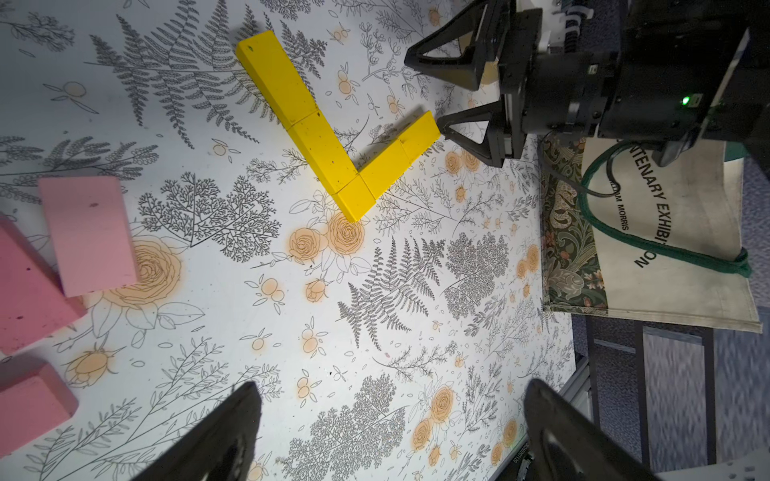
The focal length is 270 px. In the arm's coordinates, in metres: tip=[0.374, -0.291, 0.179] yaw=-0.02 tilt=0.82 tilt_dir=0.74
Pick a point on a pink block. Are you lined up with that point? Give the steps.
Pink block: pixel (84, 207)
Spot straight below the gripper: (270, 316)
Error right in the image ≈ -0.100 m
Error up in the image ≈ 0.071 m
Image right, in the arm's axes = (cos(yaw), sin(yaw)) = (cos(-0.02), sin(-0.02)) = (1.000, -0.020)
Image up, in the arm's axes = (-sin(yaw), cos(yaw)) = (0.020, 1.000)
Move = error right × image right + error up × image up = -0.100 × (1.000, -0.020) + 0.071 × (0.020, 1.000) = (-0.099, 0.073) m
New position = tip + move = (0.374, -0.291) + (-0.099, 0.073) = (0.275, -0.218) m
Distance to move = √((-0.099)² + 0.073²) = 0.123 m
Lined up (within 0.02 m)? 0.123 ≥ 0.02, so no
